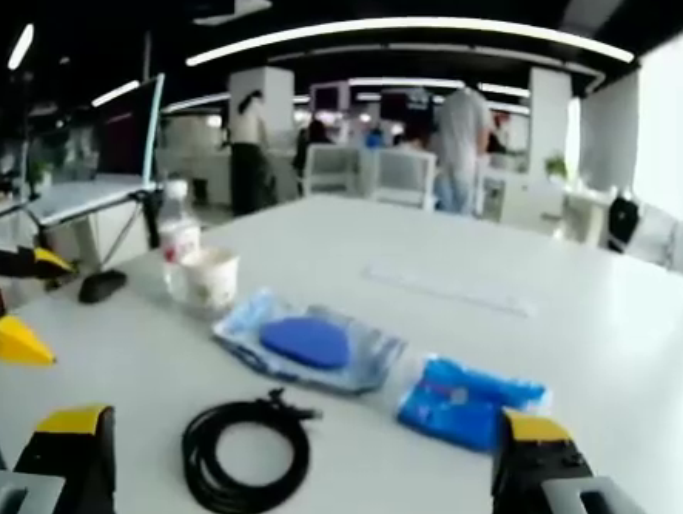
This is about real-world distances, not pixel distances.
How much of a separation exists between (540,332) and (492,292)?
0.417 feet

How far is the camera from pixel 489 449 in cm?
23.2

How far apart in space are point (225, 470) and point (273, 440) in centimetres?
5.0

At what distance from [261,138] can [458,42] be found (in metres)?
3.50

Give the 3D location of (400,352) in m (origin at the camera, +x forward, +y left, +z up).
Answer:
(0.341, -0.065, -0.102)

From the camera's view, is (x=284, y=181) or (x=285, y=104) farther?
(x=285, y=104)

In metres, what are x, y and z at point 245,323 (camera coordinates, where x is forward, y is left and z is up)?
(0.388, 0.118, -0.083)

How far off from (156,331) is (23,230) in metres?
1.56

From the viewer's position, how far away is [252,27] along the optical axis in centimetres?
369.2

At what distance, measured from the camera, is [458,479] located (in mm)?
207

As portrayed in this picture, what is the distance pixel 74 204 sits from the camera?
1.534ft

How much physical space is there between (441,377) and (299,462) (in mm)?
149

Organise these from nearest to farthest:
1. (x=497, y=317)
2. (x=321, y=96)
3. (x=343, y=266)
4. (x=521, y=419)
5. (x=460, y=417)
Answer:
(x=521, y=419), (x=460, y=417), (x=497, y=317), (x=343, y=266), (x=321, y=96)

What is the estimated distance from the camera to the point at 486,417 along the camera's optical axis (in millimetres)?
252

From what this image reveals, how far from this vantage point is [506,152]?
4.77 metres

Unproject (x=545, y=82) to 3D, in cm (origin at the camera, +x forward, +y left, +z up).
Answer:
(409.3, -348.5, 287.5)

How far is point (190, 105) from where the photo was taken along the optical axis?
16.825 feet

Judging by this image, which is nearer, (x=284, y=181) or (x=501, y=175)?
(x=501, y=175)

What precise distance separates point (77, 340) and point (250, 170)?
132.50 inches

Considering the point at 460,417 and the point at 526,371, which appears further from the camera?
the point at 526,371

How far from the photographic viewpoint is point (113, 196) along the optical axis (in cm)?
52.0

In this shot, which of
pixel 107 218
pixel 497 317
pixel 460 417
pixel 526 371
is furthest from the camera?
pixel 107 218

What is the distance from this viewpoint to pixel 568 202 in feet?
13.08
